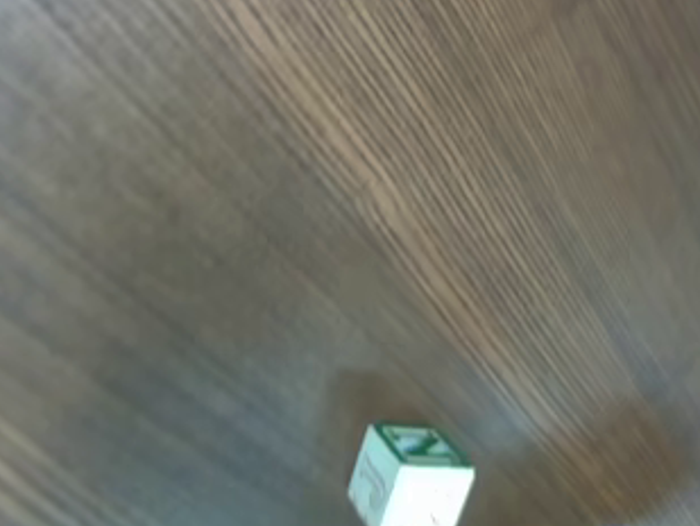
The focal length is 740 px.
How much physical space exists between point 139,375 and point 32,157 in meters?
0.071

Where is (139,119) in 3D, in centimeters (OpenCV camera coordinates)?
(-5.6, -3.8, 19.9)

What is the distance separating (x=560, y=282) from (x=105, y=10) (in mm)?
175

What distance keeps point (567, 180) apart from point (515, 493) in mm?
130

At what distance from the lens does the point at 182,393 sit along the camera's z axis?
22.8 cm

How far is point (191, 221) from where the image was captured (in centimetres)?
21.3

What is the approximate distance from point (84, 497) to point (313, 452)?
77mm

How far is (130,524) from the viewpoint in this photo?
23.7cm

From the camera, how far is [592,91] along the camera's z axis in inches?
9.77

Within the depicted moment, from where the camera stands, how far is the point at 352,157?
0.224 meters

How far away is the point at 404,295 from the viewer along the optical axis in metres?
0.247

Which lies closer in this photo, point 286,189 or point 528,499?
point 286,189

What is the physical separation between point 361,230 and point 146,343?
0.075m

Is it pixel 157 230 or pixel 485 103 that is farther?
pixel 485 103

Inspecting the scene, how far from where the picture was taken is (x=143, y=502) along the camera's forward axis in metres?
0.236

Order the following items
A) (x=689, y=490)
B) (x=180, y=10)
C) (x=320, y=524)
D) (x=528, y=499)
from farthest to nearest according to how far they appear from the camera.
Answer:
(x=689, y=490), (x=528, y=499), (x=320, y=524), (x=180, y=10)

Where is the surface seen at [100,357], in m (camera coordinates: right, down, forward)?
(-0.074, 0.028, 0.215)

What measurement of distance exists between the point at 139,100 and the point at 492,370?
0.510ft

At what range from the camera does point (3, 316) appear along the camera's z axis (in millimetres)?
201

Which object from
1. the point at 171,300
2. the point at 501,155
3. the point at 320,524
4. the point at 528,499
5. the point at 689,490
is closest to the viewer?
the point at 171,300

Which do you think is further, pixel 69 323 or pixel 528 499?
pixel 528 499

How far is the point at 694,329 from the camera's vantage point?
30.4cm

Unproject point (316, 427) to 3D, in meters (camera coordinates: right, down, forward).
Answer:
(-0.012, 0.057, 0.251)
